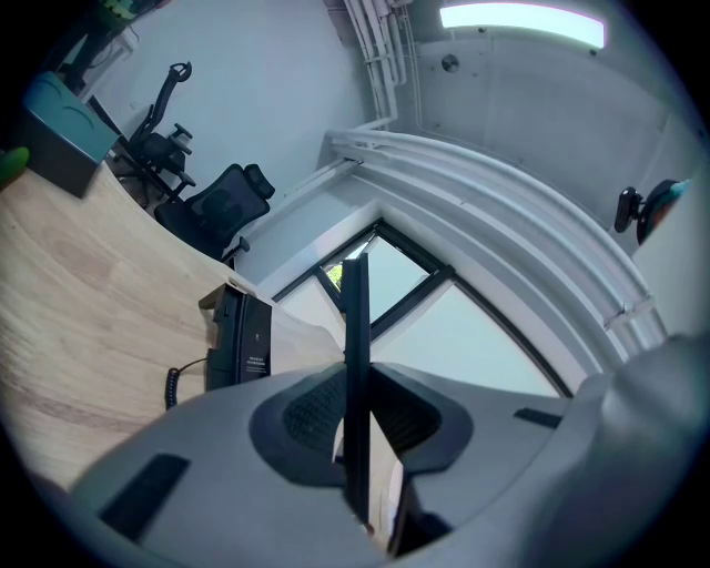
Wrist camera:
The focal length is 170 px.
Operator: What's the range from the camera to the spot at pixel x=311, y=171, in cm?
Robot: About 188.1 cm.
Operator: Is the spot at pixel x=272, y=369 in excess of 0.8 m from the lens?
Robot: No.
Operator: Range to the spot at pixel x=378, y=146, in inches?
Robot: About 57.0 in.
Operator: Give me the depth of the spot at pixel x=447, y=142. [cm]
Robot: About 147.8 cm.
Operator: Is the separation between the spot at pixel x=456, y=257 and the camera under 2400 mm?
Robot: Yes.
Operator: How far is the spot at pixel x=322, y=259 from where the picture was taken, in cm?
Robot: About 160.3 cm.
